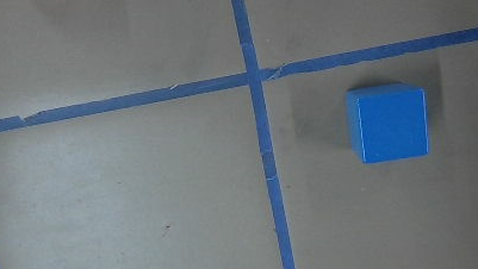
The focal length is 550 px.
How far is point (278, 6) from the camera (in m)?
0.423
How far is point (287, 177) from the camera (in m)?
0.450
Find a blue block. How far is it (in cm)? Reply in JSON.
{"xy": [388, 114], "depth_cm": 38.9}
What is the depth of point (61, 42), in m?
0.427
